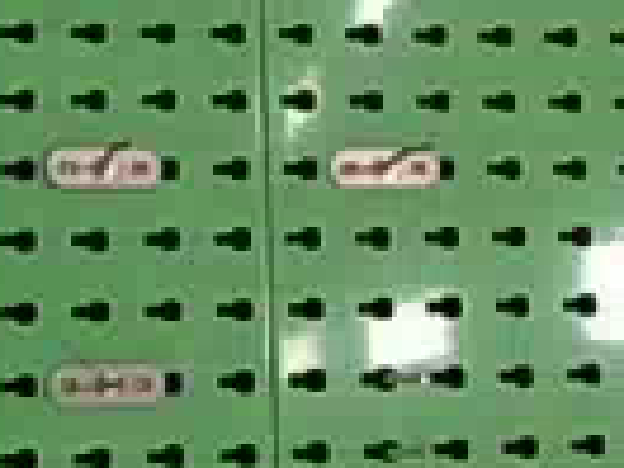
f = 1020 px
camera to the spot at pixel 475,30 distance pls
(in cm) I'd say 78.1 cm.
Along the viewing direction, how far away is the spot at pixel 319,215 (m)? Approximately 0.735 m.
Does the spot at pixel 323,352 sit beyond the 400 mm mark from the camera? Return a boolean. true
